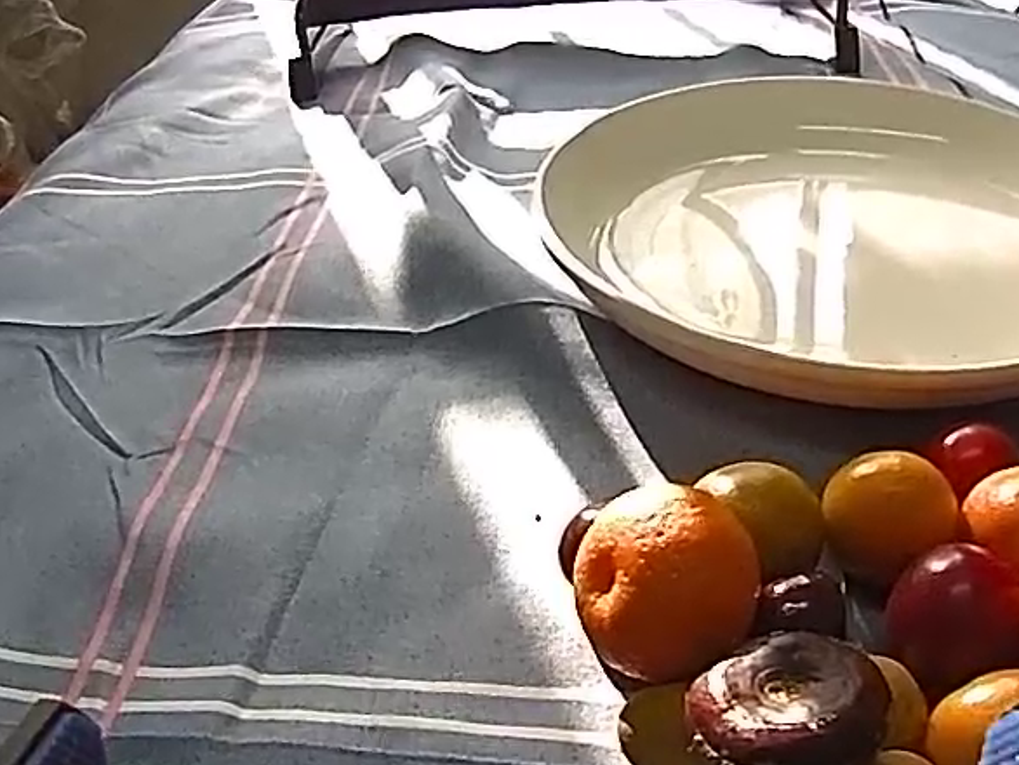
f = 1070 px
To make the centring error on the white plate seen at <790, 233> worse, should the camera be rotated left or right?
left
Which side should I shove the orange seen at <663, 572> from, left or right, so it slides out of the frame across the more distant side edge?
right
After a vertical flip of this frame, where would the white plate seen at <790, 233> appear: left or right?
right
